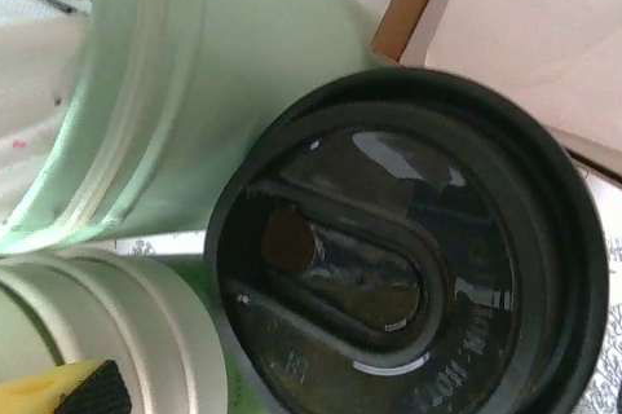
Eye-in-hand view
Sideways, where's the takeout coffee at pixel (404,293) compared to the fingertips? Answer in a sentence.
=> The side-to-side move that centers the gripper on the takeout coffee at pixel (404,293) is 0.006 meters right.
remaining gripper advance to the takeout coffee at pixel (404,293)? Answer in a sentence.
=> Ignoring sideways offset, the takeout coffee at pixel (404,293) is ahead of the fingertips along the approach axis by 0.008 meters.
